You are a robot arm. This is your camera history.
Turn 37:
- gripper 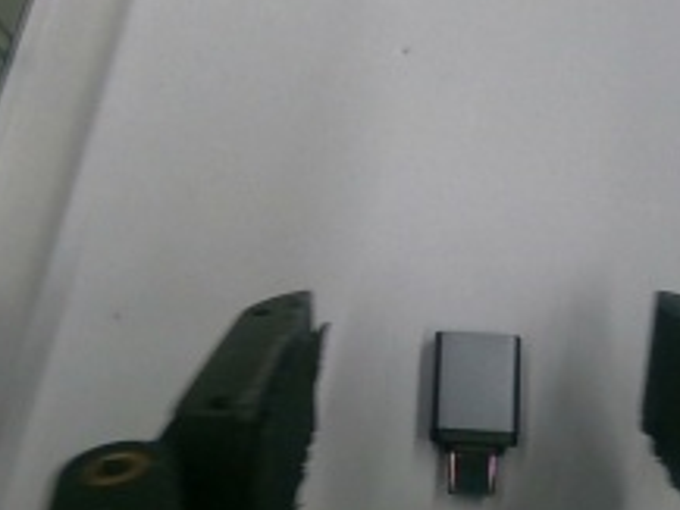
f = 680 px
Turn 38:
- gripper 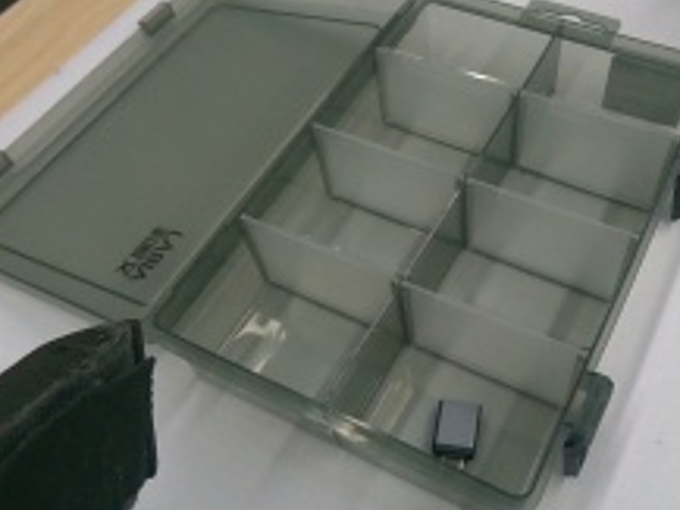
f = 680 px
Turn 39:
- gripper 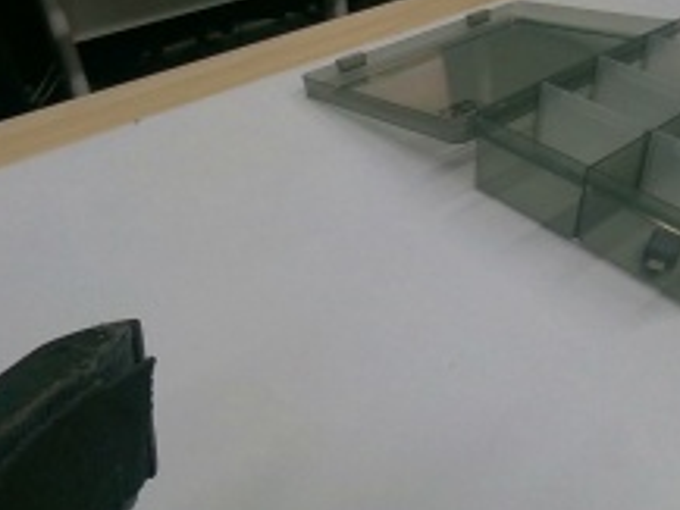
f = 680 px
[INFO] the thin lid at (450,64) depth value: 17.6 inches
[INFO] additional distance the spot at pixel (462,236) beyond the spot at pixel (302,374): 2.2 inches
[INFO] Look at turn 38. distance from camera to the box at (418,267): 9.2 inches
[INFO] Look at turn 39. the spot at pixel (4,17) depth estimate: 61.8 inches
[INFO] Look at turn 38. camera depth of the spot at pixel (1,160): 12.8 inches
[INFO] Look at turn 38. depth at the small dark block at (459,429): 8.7 inches
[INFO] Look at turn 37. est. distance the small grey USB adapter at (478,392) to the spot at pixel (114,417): 2.5 inches
